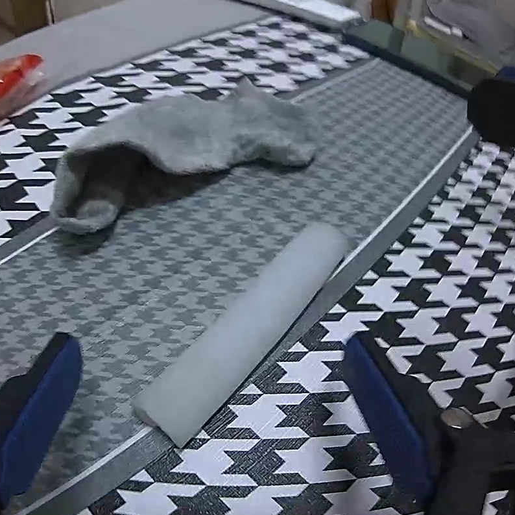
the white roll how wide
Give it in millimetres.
22 mm
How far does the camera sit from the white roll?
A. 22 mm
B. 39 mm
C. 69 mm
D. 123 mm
D.
